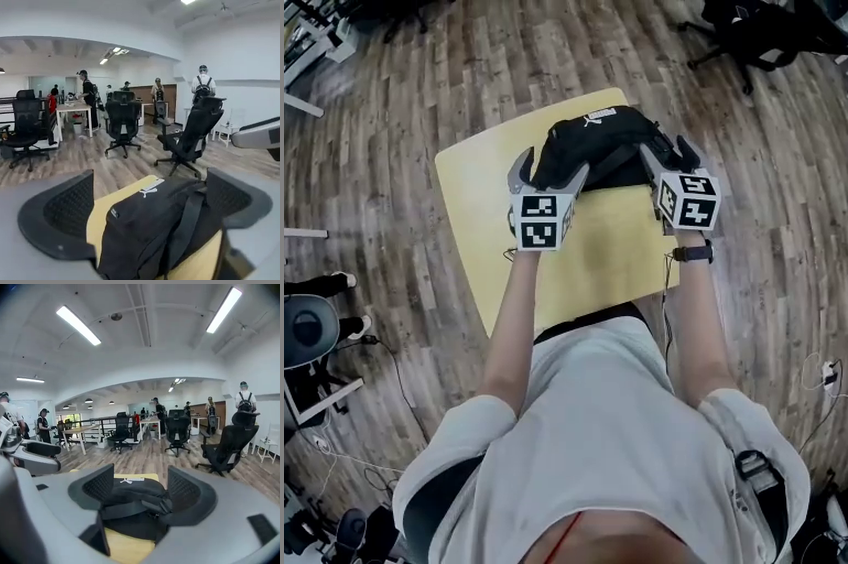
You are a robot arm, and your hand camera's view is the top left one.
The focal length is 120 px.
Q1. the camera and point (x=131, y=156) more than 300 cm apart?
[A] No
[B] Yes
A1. [A]

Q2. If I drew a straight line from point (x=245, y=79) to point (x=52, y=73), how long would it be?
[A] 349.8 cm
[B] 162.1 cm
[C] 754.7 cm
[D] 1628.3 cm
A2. [C]

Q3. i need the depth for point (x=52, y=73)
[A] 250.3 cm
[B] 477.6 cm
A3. [B]

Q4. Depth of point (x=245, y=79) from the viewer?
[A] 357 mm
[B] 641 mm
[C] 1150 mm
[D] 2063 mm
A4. [D]

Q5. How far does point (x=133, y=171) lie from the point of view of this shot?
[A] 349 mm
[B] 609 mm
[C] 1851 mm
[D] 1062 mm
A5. [C]

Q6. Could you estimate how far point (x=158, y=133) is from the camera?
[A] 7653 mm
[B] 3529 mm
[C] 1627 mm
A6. [B]

